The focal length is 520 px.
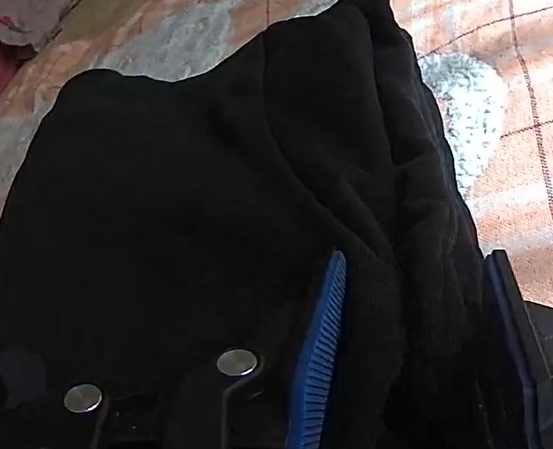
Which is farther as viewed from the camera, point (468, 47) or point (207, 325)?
point (468, 47)

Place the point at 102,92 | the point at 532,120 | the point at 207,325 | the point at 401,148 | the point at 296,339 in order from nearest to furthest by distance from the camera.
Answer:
1. the point at 296,339
2. the point at 207,325
3. the point at 401,148
4. the point at 532,120
5. the point at 102,92

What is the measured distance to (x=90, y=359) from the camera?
0.141 metres

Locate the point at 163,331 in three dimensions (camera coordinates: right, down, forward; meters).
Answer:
(-0.031, 0.029, 0.134)

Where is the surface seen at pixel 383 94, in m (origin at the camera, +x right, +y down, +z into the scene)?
(0.036, -0.044, 0.170)

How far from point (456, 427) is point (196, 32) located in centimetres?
38.3

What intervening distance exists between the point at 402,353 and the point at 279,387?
33mm

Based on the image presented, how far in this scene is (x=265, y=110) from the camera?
17.6cm

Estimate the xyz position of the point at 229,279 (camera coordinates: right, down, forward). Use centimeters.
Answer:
(-1.2, 1.4, 13.3)

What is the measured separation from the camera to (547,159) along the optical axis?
16.0 cm

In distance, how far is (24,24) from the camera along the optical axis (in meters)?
0.770

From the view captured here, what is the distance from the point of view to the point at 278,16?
1.156 ft

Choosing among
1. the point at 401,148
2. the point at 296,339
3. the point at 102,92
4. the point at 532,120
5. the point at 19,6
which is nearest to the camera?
the point at 296,339

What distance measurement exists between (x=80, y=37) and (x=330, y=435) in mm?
700

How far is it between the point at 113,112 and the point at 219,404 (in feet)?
0.610

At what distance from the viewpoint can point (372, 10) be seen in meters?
0.200

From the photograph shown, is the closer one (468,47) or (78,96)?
(468,47)

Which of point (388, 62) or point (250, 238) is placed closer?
point (250, 238)

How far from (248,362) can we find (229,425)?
0.045 ft

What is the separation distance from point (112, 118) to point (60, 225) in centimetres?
6.2

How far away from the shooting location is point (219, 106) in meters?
0.193

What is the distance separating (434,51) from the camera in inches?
9.16

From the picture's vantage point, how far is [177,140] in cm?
18.5
